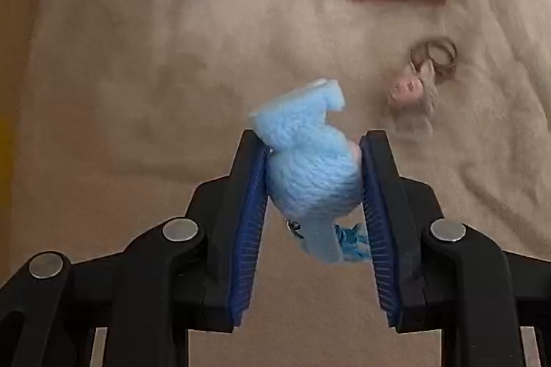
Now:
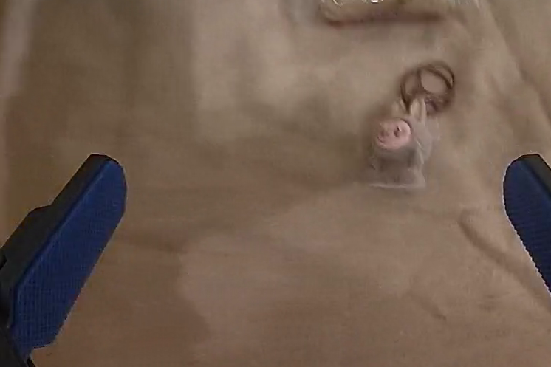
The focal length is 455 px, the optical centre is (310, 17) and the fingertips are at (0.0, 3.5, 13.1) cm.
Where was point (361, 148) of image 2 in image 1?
[376, 102]
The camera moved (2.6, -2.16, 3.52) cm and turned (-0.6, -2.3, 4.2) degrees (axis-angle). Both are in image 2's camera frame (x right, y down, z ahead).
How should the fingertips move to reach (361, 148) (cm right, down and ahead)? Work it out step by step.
Same point in image 1: (376, 102)
Lens distortion: small
Corrected for the turn = (376, 102) rotated by (0.6, 2.3, -4.2) degrees = (401, 92)
Disparity in y = 92 - 148 = -56 px
Pixels from centre = 92 - 17 = 75 px
Depth = (focal length * move down - pixels from centre * move ahead) / disparity = (455 * (-2.16) - 75 * 3.52) / (-56) = (-982.8 - 264) / (-56) = -1246.8 / (-56) = 22.3 cm
Right of the camera ≈ 2.6 cm
Down from the camera ≈ 6.6 cm
Offset = (right, down, depth) - fingertips = (2.6, 6.6, 22.3) - (0.0, 3.5, 13.1) = (2.6, 3.1, 9.2) cm
Between the fingers? no
